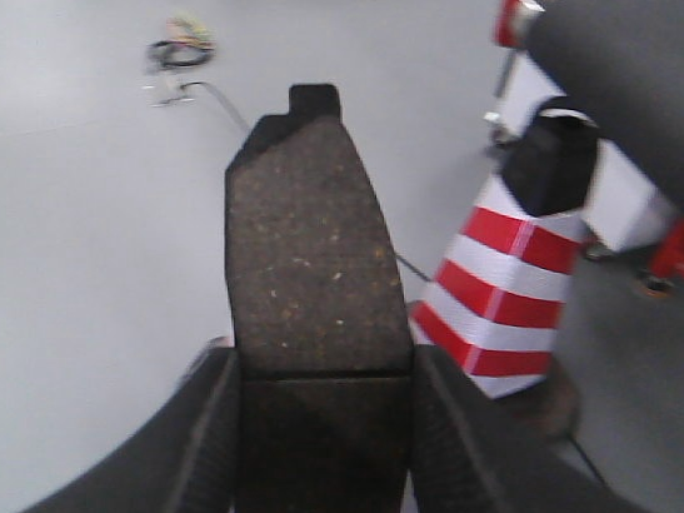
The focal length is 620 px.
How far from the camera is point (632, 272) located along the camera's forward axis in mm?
1560

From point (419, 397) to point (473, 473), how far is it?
3.4cm

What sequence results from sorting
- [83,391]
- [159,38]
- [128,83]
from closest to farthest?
1. [83,391]
2. [128,83]
3. [159,38]

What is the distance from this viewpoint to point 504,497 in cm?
8.0

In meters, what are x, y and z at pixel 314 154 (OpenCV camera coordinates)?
(-0.006, -0.021, 0.126)

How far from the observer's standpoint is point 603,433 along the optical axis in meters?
1.26

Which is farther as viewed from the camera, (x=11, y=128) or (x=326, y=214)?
(x=11, y=128)

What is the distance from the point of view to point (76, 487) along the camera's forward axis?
0.08 metres

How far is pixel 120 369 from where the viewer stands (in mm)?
1249

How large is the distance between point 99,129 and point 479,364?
126.5cm

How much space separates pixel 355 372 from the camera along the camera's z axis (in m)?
0.12

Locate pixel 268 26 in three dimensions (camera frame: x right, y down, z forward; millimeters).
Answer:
(-267, -834, 2214)

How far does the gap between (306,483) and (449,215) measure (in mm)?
1541

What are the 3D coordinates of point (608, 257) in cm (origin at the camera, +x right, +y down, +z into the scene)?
(67.0, 0.1, 158.2)

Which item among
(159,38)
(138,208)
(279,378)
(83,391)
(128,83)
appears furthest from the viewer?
(159,38)

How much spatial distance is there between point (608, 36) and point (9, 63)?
187.8 centimetres

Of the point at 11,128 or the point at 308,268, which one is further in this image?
the point at 11,128

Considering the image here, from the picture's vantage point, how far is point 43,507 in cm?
7.9

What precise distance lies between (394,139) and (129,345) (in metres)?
0.97

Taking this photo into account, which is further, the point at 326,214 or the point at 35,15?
the point at 35,15

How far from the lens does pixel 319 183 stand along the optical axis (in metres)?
0.12

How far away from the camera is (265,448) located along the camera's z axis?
0.409 ft

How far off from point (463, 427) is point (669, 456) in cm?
135.2
